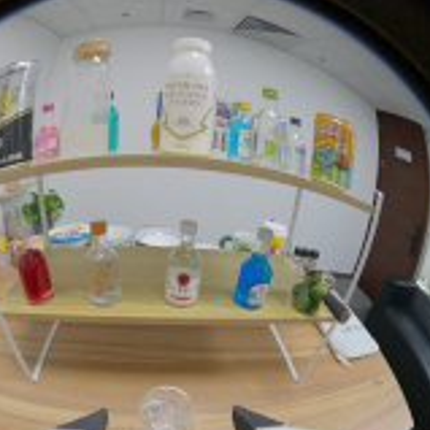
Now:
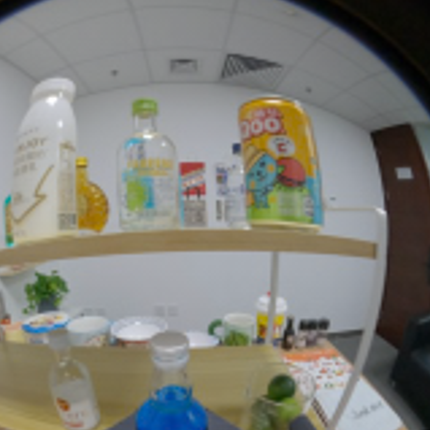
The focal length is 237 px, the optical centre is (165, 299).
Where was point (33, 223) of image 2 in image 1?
[197, 142]
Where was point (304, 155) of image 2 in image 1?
[349, 155]
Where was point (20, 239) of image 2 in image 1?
[179, 150]
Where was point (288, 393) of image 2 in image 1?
[317, 281]
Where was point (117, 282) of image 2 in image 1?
[108, 200]
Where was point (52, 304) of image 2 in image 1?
[50, 221]
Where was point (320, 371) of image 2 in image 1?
hidden
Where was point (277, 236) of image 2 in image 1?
[335, 192]
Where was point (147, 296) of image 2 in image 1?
[137, 213]
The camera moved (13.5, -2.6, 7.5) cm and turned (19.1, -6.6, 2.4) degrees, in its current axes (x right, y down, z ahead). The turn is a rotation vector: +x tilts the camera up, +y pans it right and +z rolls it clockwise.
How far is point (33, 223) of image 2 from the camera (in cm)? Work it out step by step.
Match in image 1: (197, 142)
Lens distortion: too large to triangulate
Depth ≈ 13.5 cm
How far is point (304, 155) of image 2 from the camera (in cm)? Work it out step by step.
Match in image 1: (349, 155)
Lens distortion: too large to triangulate
Depth ≈ 10.2 cm
